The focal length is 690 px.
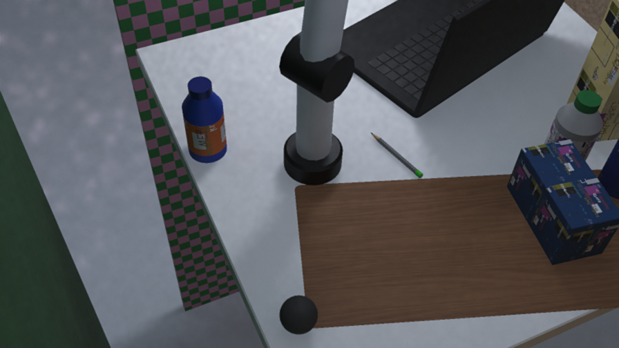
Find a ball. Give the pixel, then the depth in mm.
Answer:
[298,315], 747 mm

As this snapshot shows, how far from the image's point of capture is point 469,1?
1166mm

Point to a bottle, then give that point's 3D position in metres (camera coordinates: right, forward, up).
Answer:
(204, 121), at (-0.133, 0.875, 0.066)

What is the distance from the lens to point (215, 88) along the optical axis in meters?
1.03

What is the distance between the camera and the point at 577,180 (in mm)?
832

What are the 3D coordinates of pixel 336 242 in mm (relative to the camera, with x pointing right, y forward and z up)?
(33, 857, -85)

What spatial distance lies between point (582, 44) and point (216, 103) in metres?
0.62

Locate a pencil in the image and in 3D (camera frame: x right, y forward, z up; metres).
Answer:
[398,156], at (0.122, 0.943, 0.024)

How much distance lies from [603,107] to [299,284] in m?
0.47

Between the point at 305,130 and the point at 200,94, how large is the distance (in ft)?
0.45

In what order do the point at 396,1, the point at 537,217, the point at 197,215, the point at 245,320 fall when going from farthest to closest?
the point at 245,320 → the point at 197,215 → the point at 396,1 → the point at 537,217

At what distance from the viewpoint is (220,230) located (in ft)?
2.84

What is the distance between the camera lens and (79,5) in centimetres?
259.2

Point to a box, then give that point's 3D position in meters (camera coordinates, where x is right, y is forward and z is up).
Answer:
(563, 201), at (0.297, 0.810, -0.033)

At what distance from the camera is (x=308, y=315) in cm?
75.0

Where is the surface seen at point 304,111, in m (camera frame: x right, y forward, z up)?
(-0.006, 0.835, 0.075)

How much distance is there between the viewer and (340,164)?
3.000ft

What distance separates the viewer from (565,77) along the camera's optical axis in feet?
3.50

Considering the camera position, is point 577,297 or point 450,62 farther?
point 450,62

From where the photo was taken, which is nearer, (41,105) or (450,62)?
(450,62)

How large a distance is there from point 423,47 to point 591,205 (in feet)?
1.29
